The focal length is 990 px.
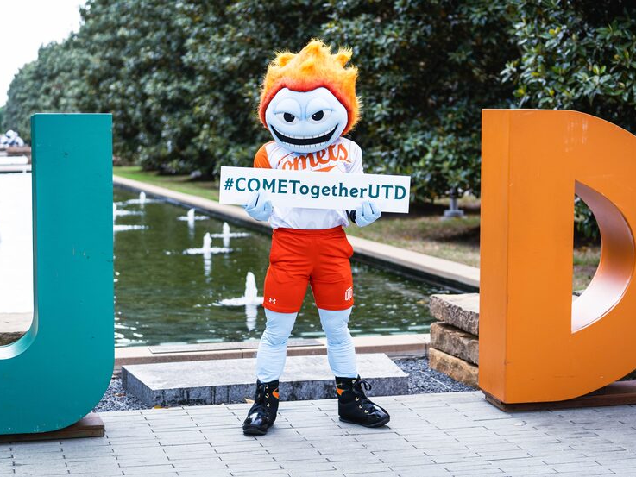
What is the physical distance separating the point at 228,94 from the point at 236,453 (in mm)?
19185

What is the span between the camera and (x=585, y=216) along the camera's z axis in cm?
1053

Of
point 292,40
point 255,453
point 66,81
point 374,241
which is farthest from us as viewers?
point 66,81

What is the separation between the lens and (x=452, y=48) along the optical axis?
1464cm

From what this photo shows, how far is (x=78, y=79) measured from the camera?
44261 mm

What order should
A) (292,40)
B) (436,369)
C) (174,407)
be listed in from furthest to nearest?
(292,40) → (436,369) → (174,407)

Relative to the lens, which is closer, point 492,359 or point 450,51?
point 492,359

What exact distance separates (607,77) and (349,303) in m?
5.61

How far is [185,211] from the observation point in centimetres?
2148

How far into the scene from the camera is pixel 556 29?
35.0 ft

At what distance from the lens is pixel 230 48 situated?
21.9 metres

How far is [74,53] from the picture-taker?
47.2 meters

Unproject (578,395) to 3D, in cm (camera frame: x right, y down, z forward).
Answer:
(149, 90, 564)

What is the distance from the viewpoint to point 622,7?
10.5m

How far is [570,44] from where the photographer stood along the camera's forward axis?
10468 millimetres

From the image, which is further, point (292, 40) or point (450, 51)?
point (292, 40)

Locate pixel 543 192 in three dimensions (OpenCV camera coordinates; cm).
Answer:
(124, -25, 543)

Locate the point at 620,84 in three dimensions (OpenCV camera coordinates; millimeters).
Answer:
(3017, -1543, 9861)

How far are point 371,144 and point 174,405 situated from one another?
523 inches

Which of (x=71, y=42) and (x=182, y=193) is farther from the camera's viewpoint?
(x=71, y=42)

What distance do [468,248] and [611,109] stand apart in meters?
3.52

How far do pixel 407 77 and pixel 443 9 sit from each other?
1096 millimetres

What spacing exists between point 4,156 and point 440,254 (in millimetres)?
37986
